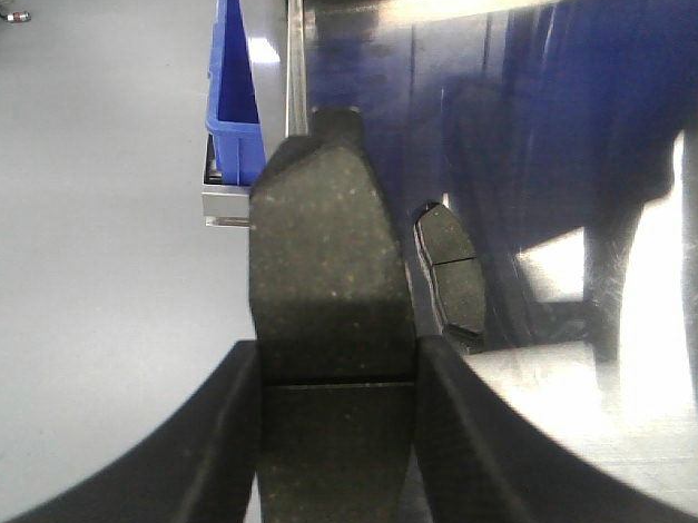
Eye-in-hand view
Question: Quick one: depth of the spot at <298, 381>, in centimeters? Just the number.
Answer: 11.7

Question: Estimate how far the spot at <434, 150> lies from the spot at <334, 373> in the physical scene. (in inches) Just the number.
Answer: 14.3

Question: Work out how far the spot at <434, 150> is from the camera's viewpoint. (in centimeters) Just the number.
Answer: 45.3

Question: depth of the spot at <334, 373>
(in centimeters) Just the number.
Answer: 11.7

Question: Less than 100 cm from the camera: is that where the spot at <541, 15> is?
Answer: Yes.

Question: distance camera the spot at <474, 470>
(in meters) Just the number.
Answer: 0.086

